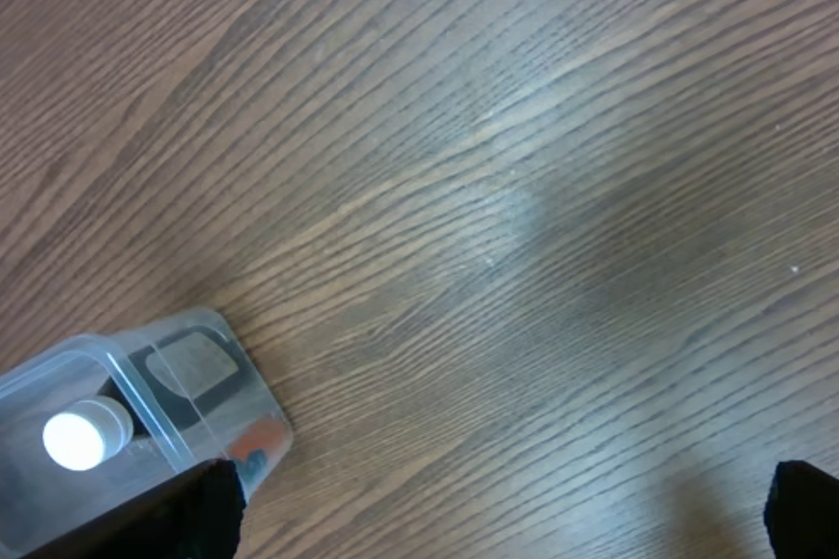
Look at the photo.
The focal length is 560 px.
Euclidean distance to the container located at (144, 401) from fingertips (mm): 243
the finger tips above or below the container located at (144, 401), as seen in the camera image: below
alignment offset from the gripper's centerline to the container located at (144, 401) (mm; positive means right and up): [-172, -89]
